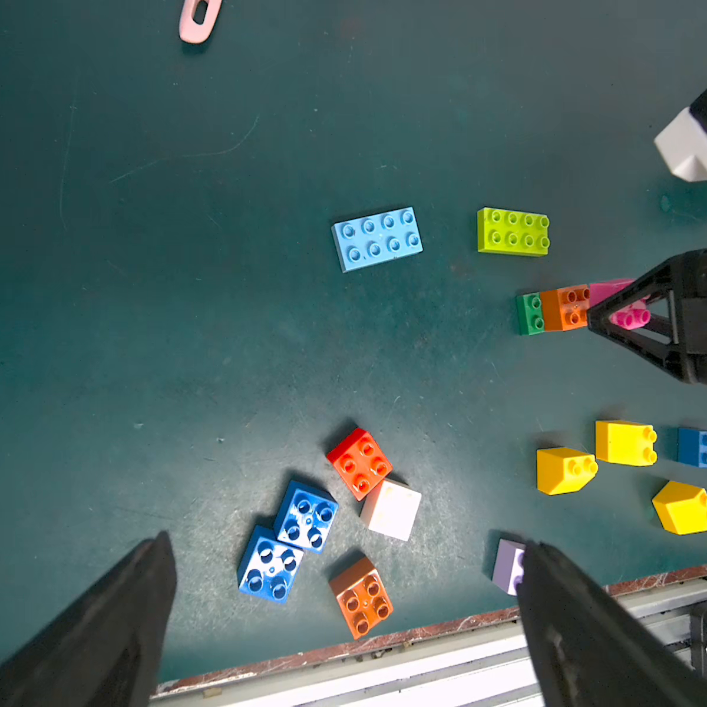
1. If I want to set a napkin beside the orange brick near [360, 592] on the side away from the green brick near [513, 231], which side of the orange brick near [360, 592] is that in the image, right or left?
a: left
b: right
a
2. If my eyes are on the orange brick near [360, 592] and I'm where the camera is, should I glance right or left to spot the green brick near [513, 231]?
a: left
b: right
b
